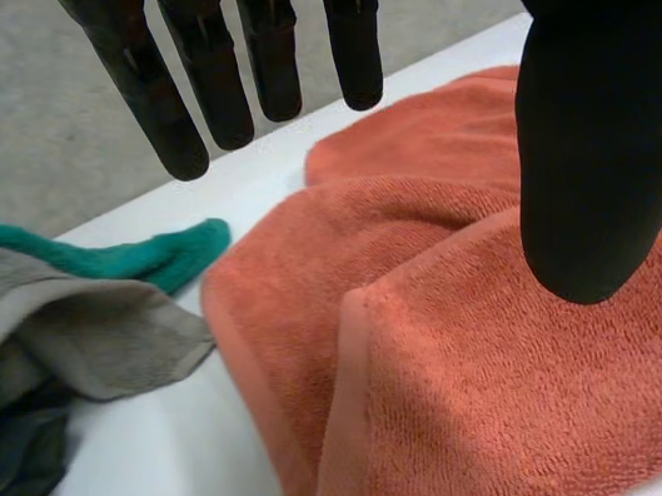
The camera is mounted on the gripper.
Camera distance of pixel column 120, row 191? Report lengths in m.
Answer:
0.655
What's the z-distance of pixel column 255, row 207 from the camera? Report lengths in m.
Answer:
0.473
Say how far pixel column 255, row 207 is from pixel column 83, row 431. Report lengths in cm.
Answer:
24.9
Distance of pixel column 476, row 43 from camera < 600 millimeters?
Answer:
Nope.
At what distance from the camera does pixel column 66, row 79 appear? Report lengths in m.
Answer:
0.588
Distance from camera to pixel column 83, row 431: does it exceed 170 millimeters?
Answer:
Yep.
